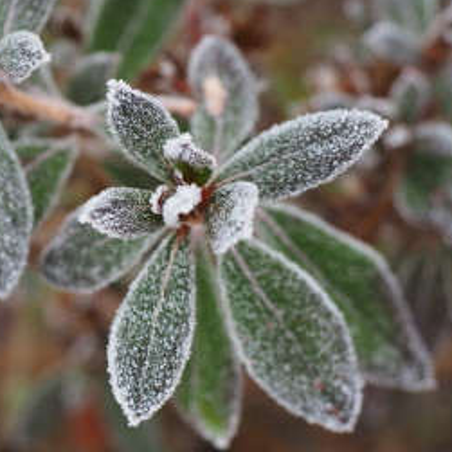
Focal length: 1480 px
Prompt: 2.3 centimeters wide hole, the frosted leaf located at [153, 332] pass or not
Response: yes

Prompt: 3 centimeters wide hole, the frozen foliage located at [290, 337] pass or not
Response: yes

Prompt: Estimate how far from the lens the frosted leaf located at [153, 332] is. Give it in centimeters. Leave out the unit.
Response: 17.6

Prompt: How long is the frosted leaf located at [153, 332] physically, in centimeters? Leave out the unit.
Response: 2.3

Prompt: Give the true size of the frozen foliage located at [290, 337] along its longest axis. Give it in centimeters. Leave out the unit.
Response: 2.8

